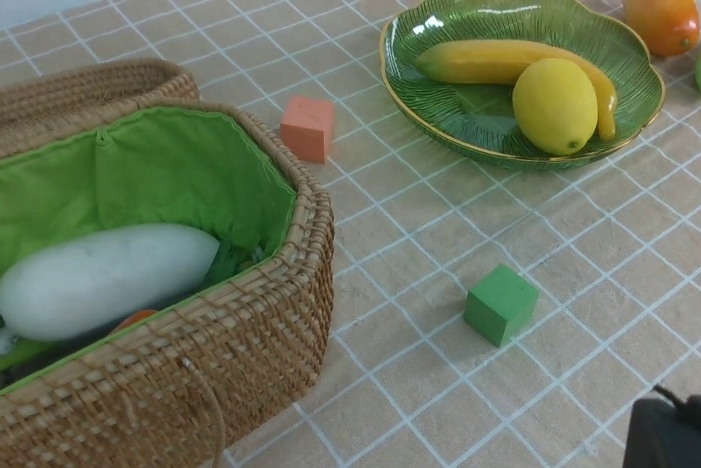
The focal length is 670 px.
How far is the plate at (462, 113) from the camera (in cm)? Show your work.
Physical size ≈ 24.9 cm
Edges: (384, 85), (664, 85)
Size in the image = 664 - 384 = 280 px
Depth = focal length · physical size / size in the image = 670 · 24.9 / 280 = 59.6 cm
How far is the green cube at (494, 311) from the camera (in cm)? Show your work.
Physical size ≈ 4.9 cm
Edges: (478, 332), (522, 278)
Size in the image = √((522 - 478)² + (332 - 278)²) = 70 px
Depth = focal length · physical size / size in the image = 670 · 4.9 / 70 = 46.9 cm
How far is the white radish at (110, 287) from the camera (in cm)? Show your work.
Physical size ≈ 5.4 cm
Edges: (91, 233), (121, 317)
Size in the image = √((121 - 91)² + (317 - 233)²) = 89 px
Depth = focal length · physical size / size in the image = 670 · 5.4 / 89 = 40.7 cm
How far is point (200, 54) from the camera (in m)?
0.67
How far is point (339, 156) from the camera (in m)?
0.59
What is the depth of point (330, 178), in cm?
57.2
